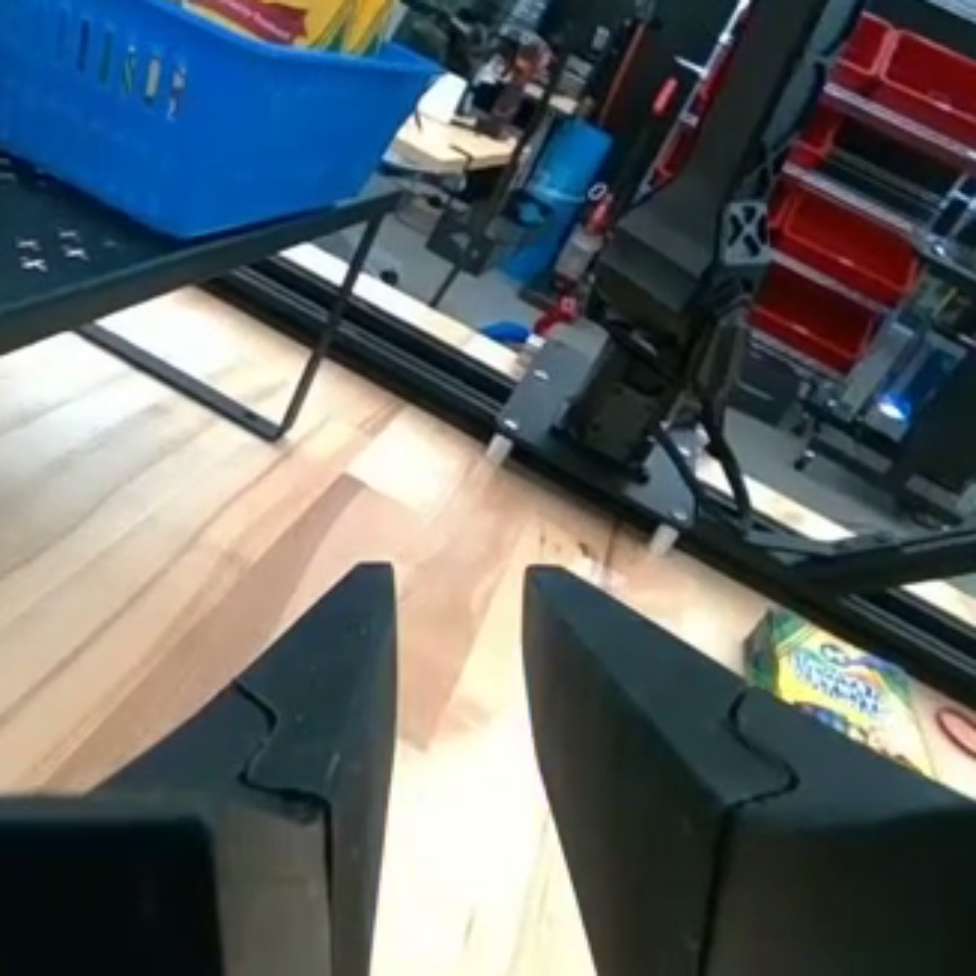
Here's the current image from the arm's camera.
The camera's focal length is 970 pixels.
Operator: If someone slid the yellow crayon box seen at (816, 673) over to the blue basket seen at (219, 129), would it travel up or down in the frame?
Robot: up
Operator: To narrow the gripper's gap from the yellow crayon box seen at (816, 673), is a move to the left or to the right needed?
Robot: right
Operator: Say right or left: which way should the blue basket seen at (219, 129) move to be centred horizontally in this photo?
Robot: right
Operator: Does a forward move of 6.9 inches leave the gripper's fingertips short of the yellow crayon box seen at (816, 673)? Answer yes or no.
Robot: yes
